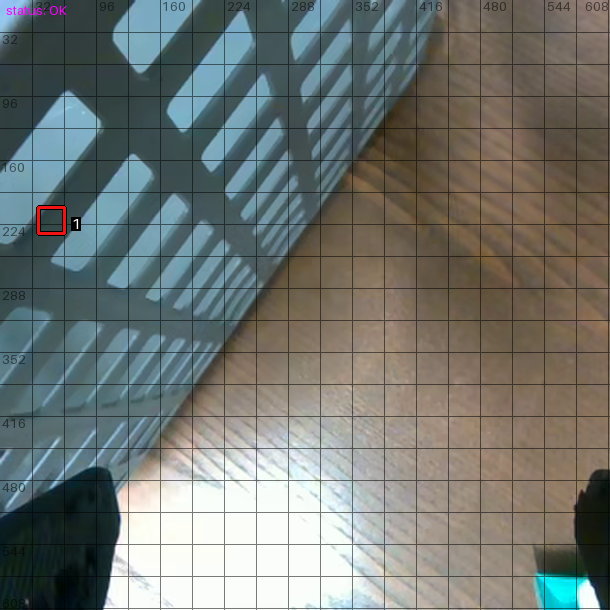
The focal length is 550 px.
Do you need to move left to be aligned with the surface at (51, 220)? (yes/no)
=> yes
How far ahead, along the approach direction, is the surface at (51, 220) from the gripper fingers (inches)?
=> about 1.1in
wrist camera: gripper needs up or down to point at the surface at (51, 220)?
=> up
